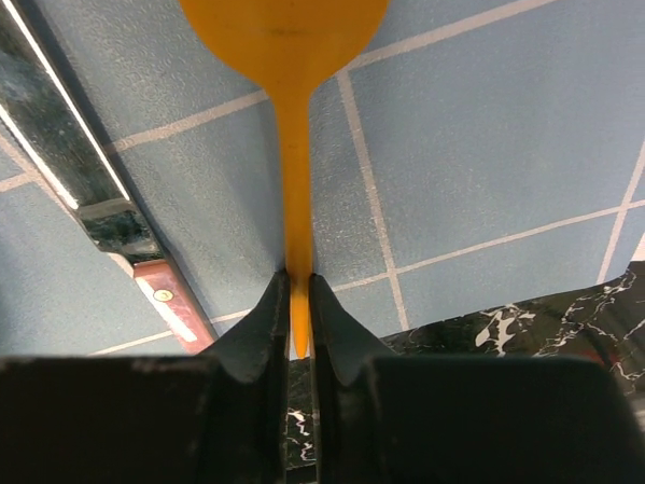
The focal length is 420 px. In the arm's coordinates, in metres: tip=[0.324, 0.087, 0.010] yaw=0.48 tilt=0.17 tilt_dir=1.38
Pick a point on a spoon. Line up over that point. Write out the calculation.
Spoon: pixel (284, 25)
Spot straight below the gripper: (299, 284)
Gap right in the image ≈ -0.002 m
Gap up in the image ≈ 0.089 m
Image right, in the arm's axes = (cos(yaw), sin(yaw)) = (cos(0.48), sin(0.48)) = (0.887, 0.462)
Image up, in the arm's axes = (-sin(yaw), cos(yaw)) = (-0.462, 0.887)
Move = gap right · image right + gap up · image up = -0.002 · (0.887, 0.462) + 0.089 · (-0.462, 0.887) = (-0.043, 0.078) m
Goal = tip + move = (0.324, 0.087) + (-0.043, 0.078) = (0.281, 0.165) m
Length of the move = √((-0.043)² + 0.078²) = 0.089 m
Already lined up (within 0.02 m)? 0.089 ≥ 0.02, so no
